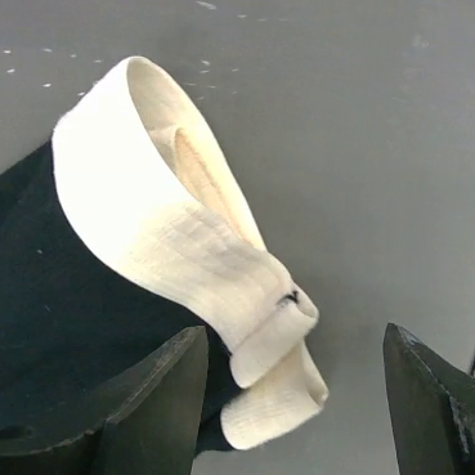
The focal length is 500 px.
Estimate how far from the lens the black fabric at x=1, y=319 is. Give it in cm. I'd say 19 cm.
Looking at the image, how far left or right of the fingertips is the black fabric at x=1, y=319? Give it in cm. Maybe 11 cm to the left.
